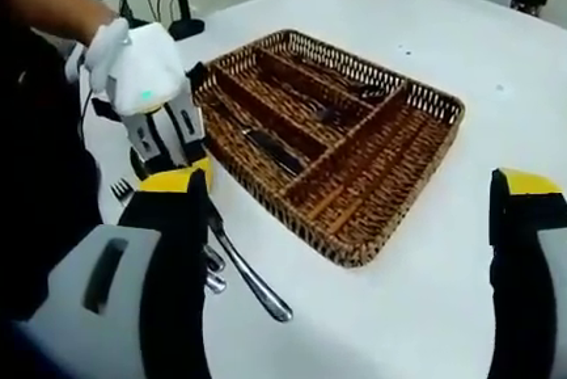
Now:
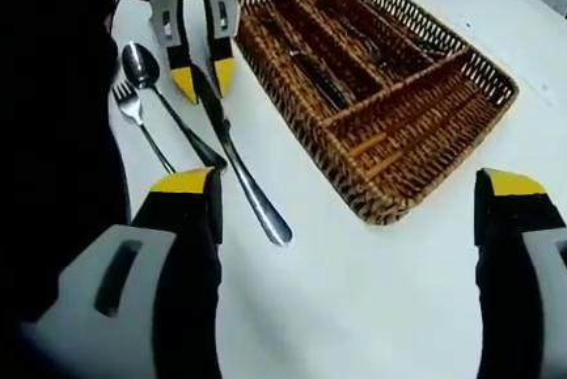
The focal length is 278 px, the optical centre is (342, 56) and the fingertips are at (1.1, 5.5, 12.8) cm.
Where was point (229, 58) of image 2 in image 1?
[205, 157]
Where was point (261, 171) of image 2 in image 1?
[254, 256]
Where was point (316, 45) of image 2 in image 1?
[264, 118]
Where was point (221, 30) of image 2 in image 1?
[190, 135]
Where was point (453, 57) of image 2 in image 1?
[393, 95]
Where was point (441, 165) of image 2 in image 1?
[403, 199]
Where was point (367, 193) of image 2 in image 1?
[331, 245]
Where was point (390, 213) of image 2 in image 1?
[358, 255]
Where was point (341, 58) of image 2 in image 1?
[286, 127]
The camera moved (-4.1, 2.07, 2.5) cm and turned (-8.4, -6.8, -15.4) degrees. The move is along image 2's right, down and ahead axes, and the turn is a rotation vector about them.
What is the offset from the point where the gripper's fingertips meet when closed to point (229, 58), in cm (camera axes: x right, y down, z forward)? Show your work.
In image 1: (205, 157)
Lens distortion: too large to triangulate
Estimated depth ~ 26.1 cm
Right of the camera ~ -11.2 cm
Down from the camera ~ 0.2 cm
Offset = (right, down, depth) - fingertips = (-11.2, 0.2, 26.1) - (1.1, 5.5, 12.8) = (-12.3, -5.3, 13.3) cm
Would the fingertips close on that exact spot? no
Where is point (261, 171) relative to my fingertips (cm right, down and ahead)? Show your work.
In image 1: (254, 256)
Lens distortion: too large to triangulate
Estimated depth ~ 22.5 cm
Right of the camera ~ -7.2 cm
Down from the camera ~ 10.3 cm
Offset = (right, down, depth) - fingertips = (-7.2, 10.3, 22.5) - (1.1, 5.5, 12.8) = (-8.3, 4.8, 9.7) cm
Would the fingertips close on that exact spot? no
